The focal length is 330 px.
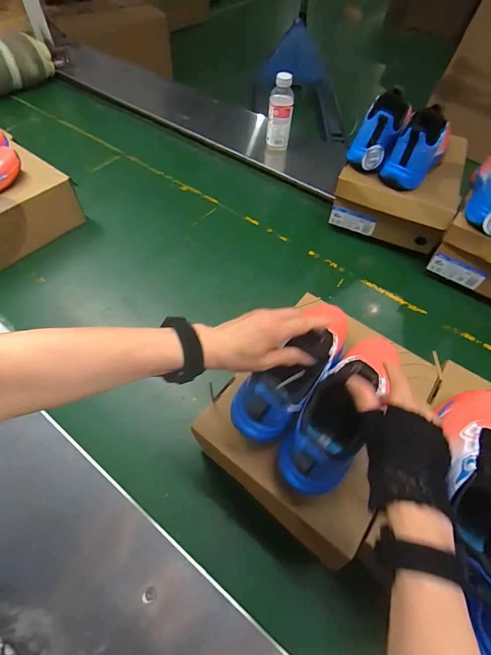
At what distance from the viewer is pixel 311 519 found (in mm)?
384

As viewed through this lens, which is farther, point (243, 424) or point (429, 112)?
point (429, 112)

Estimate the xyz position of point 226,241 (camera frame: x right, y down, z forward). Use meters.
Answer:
(-0.046, -0.211, 0.807)

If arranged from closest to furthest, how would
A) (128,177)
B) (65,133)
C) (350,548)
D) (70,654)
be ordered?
(350,548) < (70,654) < (128,177) < (65,133)

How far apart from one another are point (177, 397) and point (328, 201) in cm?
63.2

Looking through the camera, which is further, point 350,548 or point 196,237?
point 196,237

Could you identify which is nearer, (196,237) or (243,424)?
(243,424)

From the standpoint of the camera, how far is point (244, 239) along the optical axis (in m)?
0.812

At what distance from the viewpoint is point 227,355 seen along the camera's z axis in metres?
0.341

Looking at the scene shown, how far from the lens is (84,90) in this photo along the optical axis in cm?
114.8

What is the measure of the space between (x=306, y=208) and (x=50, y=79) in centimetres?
107.9

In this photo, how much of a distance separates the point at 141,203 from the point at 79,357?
69.9 cm

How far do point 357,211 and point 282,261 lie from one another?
0.201m

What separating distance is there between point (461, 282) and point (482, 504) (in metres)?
0.494

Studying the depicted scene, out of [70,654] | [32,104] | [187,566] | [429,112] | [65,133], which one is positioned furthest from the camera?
[32,104]

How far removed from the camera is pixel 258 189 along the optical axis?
0.935 m

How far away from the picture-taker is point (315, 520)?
0.383 meters

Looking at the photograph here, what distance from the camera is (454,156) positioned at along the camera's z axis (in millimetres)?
800

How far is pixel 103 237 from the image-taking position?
0.796 m

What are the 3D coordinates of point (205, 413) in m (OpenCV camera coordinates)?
(-0.055, 0.117, 0.445)

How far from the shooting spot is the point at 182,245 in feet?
2.597

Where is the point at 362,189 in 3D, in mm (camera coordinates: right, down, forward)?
(251, -294, 702)

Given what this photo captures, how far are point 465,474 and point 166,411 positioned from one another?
431 mm
